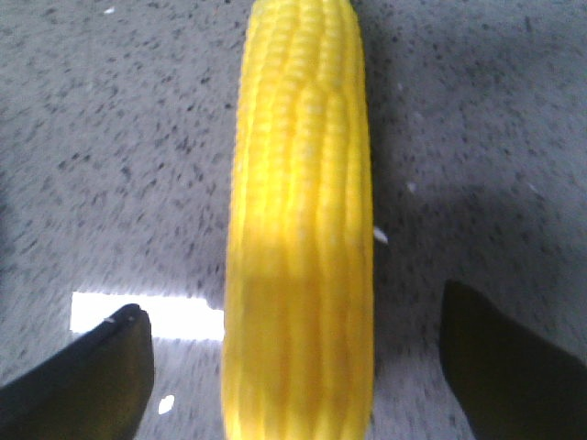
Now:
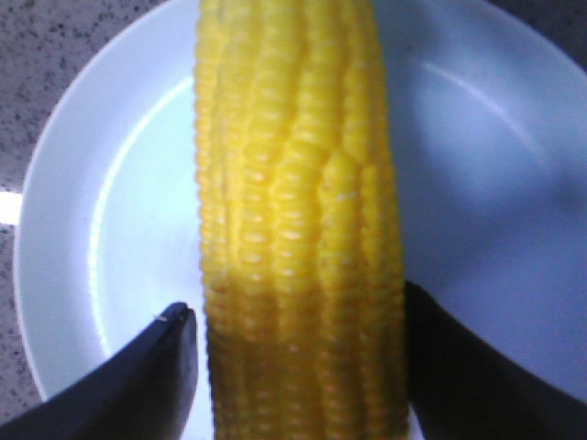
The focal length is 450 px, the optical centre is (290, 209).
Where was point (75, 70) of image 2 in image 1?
out of view
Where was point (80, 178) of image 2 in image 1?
out of view
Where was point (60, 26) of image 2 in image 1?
out of view
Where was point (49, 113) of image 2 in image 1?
out of view
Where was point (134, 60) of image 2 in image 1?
out of view
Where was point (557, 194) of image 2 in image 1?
out of view
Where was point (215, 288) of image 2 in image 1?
moved
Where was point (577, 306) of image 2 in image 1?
out of view
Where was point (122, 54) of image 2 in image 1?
out of view
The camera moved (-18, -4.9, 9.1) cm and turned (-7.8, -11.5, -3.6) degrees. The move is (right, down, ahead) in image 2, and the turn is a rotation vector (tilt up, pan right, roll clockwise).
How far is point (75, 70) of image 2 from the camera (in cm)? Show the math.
Match in image 1: out of view, so can't triangulate
Estimated depth: about 15.7 cm
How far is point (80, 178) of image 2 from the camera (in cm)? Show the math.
Match in image 1: out of view, so can't triangulate
Estimated depth: about 14.9 cm
